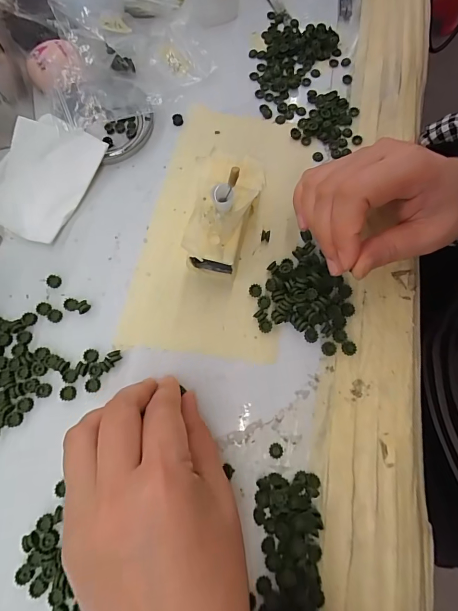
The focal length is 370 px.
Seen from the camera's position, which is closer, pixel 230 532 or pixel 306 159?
pixel 230 532

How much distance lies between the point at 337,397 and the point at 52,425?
0.18 meters

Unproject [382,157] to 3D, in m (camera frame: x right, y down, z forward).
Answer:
(0.086, -0.084, 0.193)

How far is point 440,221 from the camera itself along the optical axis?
204 millimetres

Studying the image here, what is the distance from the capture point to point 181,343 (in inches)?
9.86

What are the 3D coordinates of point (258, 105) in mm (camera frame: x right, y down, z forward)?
(25, -171, 290)

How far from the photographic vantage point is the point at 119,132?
287mm

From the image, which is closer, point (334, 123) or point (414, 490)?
point (414, 490)

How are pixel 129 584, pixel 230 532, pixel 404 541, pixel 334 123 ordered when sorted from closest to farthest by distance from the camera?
pixel 129 584
pixel 230 532
pixel 404 541
pixel 334 123

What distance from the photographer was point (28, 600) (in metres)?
0.23

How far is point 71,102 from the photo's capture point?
0.850 ft

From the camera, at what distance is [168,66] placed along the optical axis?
29.8 cm

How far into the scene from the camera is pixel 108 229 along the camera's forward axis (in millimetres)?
269

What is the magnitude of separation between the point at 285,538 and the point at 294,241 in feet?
0.58

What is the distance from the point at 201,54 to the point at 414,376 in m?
0.30

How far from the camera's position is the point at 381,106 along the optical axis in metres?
0.28

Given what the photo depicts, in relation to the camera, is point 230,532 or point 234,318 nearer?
point 230,532

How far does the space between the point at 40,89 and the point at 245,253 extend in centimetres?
22.2

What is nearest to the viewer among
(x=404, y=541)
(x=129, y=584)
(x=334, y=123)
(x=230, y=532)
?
(x=129, y=584)

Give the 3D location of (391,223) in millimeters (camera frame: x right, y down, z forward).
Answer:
(100, -52, 218)

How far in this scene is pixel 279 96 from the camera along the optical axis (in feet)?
0.95

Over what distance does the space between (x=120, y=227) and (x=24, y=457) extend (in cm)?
15.7

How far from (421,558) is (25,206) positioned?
33.6 centimetres
